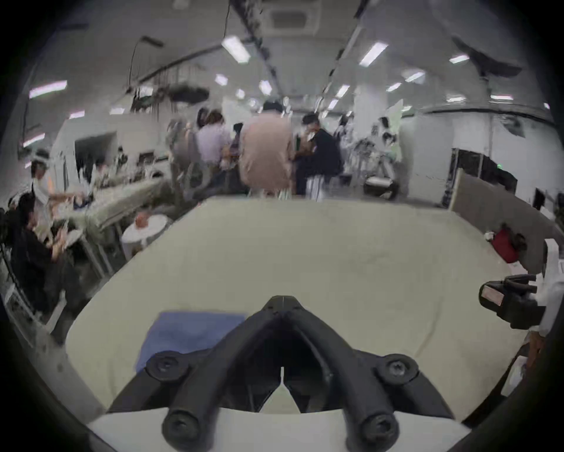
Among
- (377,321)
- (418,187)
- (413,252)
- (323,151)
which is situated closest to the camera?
(377,321)

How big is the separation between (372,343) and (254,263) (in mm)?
408

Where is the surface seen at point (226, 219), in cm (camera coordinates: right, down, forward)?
(-30.1, -3.9, 86.1)

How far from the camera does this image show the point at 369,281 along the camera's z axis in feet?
1.433

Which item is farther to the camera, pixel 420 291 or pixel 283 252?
pixel 283 252

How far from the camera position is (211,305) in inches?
14.19

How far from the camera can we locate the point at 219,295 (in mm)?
394

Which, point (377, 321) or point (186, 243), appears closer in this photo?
point (377, 321)

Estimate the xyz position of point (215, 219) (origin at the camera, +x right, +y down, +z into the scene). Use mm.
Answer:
(-363, -40, 861)

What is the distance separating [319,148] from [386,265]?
1.648 meters

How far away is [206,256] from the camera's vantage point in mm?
554

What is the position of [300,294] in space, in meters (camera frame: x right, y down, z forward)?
(0.046, 0.174, 0.408)

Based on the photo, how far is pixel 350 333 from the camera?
11.45 inches

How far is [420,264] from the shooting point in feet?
1.598

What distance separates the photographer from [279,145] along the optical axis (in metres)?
1.246

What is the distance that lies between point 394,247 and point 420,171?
10.247 ft

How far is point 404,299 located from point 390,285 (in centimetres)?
6.3

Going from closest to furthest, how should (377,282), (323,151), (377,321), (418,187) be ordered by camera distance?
(377,321), (377,282), (323,151), (418,187)

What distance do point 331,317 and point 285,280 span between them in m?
0.167

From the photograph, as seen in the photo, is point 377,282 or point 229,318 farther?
point 377,282

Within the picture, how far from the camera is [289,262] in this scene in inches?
21.01

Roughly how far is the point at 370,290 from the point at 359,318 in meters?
0.108

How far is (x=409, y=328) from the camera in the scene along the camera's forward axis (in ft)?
0.886
